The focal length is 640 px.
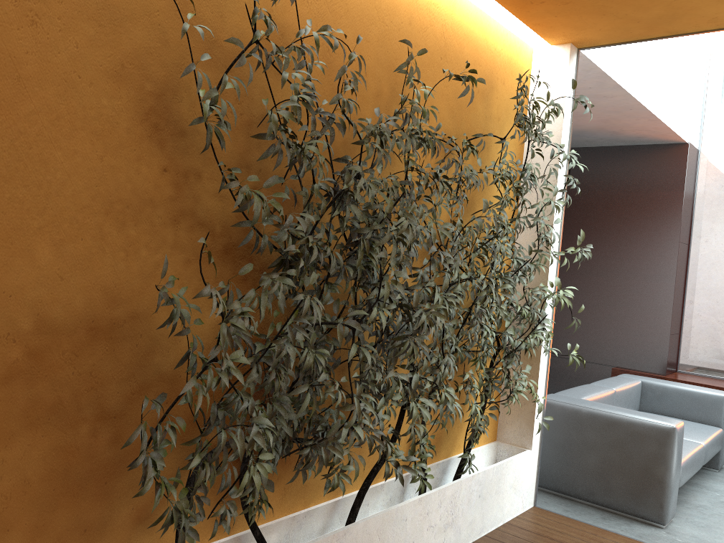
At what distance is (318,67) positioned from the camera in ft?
8.70

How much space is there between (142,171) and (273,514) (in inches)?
59.3

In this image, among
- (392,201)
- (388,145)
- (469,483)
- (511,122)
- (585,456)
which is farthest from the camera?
(585,456)

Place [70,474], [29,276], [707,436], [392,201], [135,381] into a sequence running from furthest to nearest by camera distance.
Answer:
[707,436] > [392,201] > [135,381] > [70,474] > [29,276]

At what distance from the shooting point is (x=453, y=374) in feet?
9.72

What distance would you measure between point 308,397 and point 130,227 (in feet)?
2.61

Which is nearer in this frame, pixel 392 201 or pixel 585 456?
pixel 392 201

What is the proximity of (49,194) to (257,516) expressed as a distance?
4.96ft

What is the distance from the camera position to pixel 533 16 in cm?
365

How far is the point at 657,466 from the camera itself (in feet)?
13.1

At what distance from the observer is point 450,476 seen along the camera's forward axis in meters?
3.75

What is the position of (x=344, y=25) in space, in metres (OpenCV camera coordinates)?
(-0.08, -1.06, 2.75)

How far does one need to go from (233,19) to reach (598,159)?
18.6ft

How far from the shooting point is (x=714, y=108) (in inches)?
267

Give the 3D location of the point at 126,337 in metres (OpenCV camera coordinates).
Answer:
(-0.77, 0.22, 2.07)

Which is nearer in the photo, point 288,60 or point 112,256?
point 112,256

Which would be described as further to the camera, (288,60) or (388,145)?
(388,145)

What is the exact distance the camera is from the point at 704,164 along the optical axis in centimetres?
681

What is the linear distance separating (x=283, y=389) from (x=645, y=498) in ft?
9.51

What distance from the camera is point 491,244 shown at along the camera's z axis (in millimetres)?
3086

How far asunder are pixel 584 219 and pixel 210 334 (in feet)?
18.8

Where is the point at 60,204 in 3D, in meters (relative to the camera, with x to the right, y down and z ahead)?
(-0.89, -0.20, 1.87)

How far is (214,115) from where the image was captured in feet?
7.44
